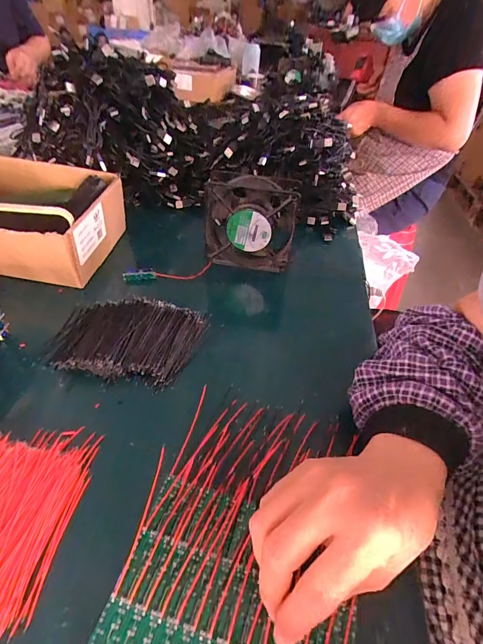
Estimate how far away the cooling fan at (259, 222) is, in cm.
49.0
